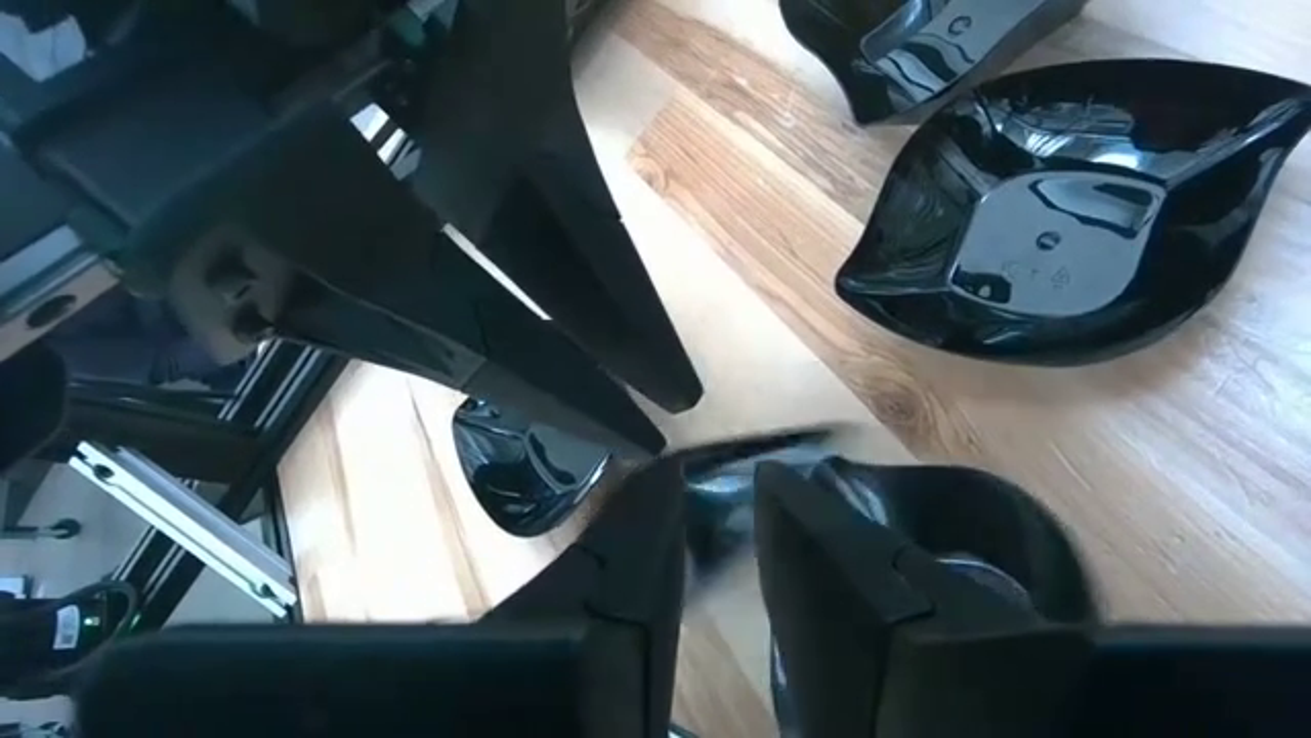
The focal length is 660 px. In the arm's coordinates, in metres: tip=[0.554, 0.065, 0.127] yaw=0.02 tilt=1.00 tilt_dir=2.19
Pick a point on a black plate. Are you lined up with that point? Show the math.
Black plate: at (1076, 187)
Where the gripper would land if lowered straight down: (941, 555)
Gap right in the image ≈ 0.055 m
Gap up in the image ≈ 0.083 m
Image right, in the arm's axes = (cos(yaw), sin(yaw)) = (cos(0.02), sin(0.02)) = (1.000, 0.020)
Image up, in the arm's axes = (-sin(yaw), cos(yaw)) = (-0.020, 1.000)
Move = gap right × image right + gap up × image up = 0.055 × (1.000, 0.020) + 0.083 × (-0.020, 1.000) = (0.053, 0.084) m
Target = tip + move = (0.554, 0.065) + (0.053, 0.084) = (0.607, 0.149) m
Length of the move = √(0.053² + 0.084²) = 0.099 m
Lined up (within 0.02 m)? 0.099 ≥ 0.02, so no
